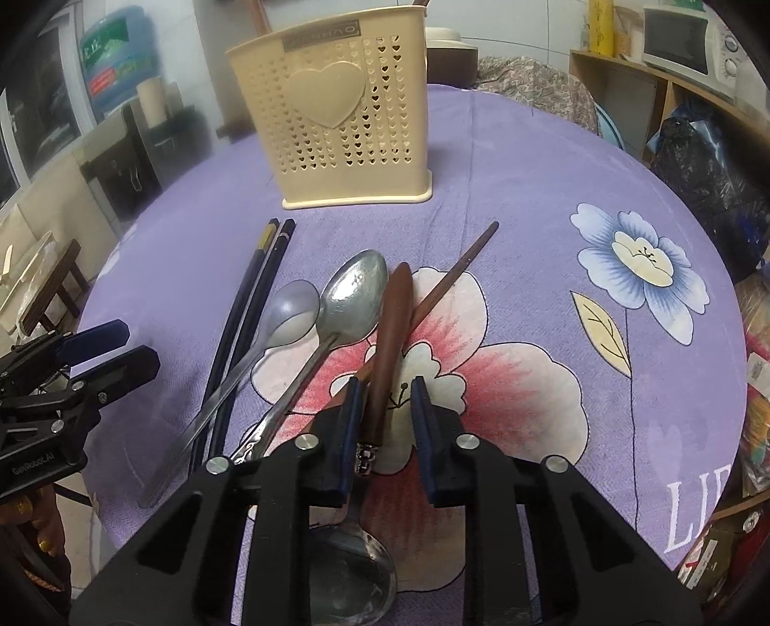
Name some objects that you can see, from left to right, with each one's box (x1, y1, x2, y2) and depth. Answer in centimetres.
silver metal spoon: [138, 280, 320, 508], 16.7 cm
beige plastic utensil basket: [228, 6, 432, 209], 16.5 cm
silver metal spoon: [231, 250, 388, 463], 14.6 cm
brown wooden chopstick: [324, 221, 499, 408], 15.7 cm

